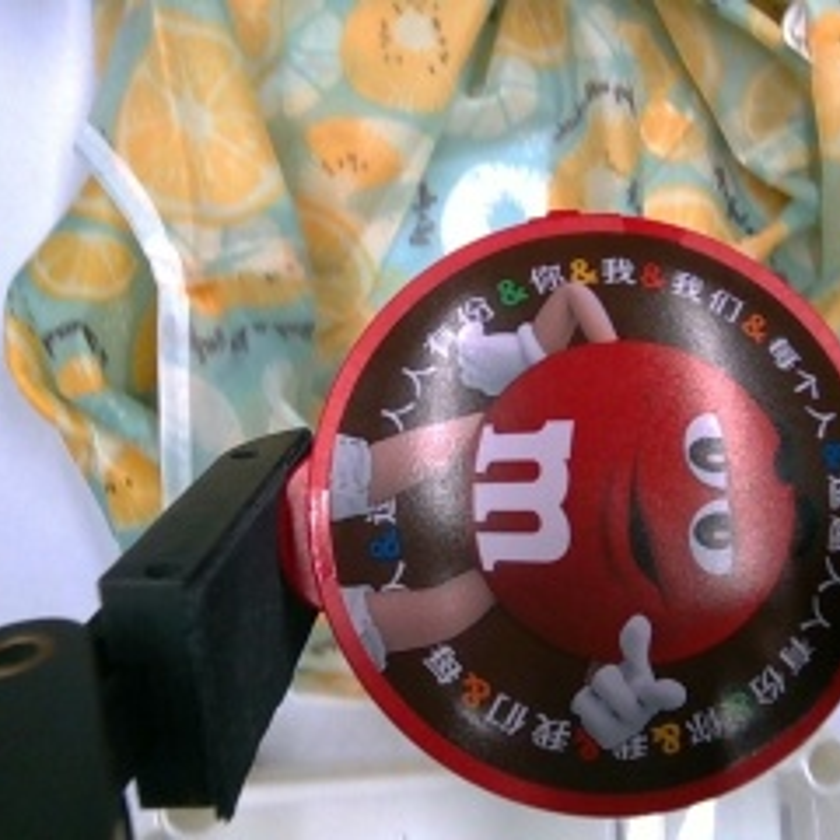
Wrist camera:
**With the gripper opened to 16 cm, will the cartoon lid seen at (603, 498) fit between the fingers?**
yes

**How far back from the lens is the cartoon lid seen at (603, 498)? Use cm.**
8.1 cm

